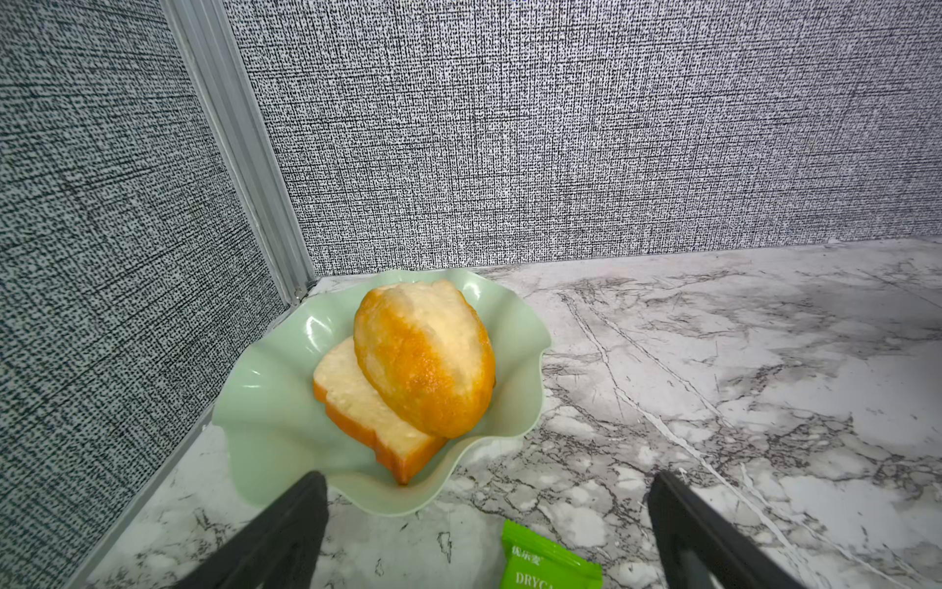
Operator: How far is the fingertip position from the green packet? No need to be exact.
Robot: 4 inches.
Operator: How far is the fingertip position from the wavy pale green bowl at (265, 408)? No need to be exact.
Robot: 8 inches.
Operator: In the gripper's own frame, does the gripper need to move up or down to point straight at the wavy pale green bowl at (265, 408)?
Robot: Down.
